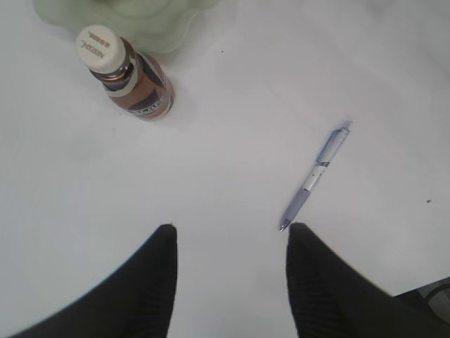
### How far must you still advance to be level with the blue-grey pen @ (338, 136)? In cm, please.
28 cm

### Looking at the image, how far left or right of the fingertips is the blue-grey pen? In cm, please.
12 cm to the right

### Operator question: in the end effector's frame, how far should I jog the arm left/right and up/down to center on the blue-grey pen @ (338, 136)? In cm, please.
12 cm to the right; 5 cm down

